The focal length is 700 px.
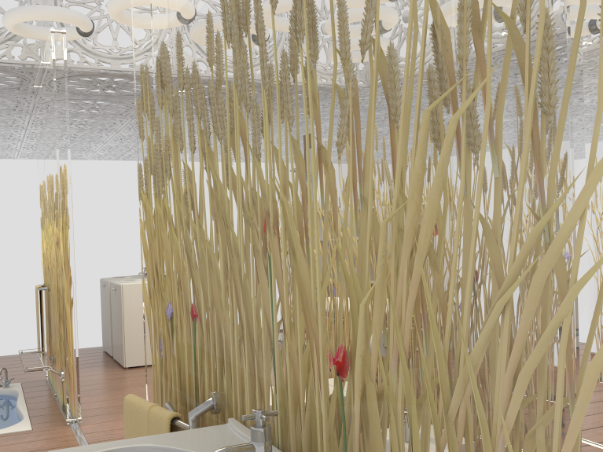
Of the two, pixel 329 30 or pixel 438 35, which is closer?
pixel 438 35

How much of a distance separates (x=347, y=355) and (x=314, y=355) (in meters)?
0.11

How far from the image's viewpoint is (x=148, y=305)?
2091mm

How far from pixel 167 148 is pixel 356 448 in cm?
111

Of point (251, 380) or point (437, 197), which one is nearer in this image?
point (437, 197)

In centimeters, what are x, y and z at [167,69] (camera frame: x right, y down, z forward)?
(-34, -39, 178)

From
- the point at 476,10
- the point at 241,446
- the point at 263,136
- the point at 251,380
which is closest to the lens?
the point at 476,10

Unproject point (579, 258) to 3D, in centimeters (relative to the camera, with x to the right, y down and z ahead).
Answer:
(22, 3, 55)

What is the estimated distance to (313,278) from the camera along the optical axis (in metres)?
1.02

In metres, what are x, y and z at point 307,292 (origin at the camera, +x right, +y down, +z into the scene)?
(0.01, 0.10, 1.04)

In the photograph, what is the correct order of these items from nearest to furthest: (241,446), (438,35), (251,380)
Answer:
(438,35) → (241,446) → (251,380)

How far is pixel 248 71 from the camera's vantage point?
4.08 ft

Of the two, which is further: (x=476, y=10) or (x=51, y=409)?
(x=51, y=409)

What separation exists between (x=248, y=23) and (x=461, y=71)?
64cm

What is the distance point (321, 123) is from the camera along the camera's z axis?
978mm

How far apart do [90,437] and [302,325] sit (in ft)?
12.0

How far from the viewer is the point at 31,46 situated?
638cm

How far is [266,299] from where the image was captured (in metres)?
1.19

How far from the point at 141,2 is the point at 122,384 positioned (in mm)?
4416

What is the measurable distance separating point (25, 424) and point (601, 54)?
4782 mm

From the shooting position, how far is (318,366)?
101cm

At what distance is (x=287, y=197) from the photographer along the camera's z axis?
3.60 ft

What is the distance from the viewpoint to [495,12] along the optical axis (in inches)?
25.3
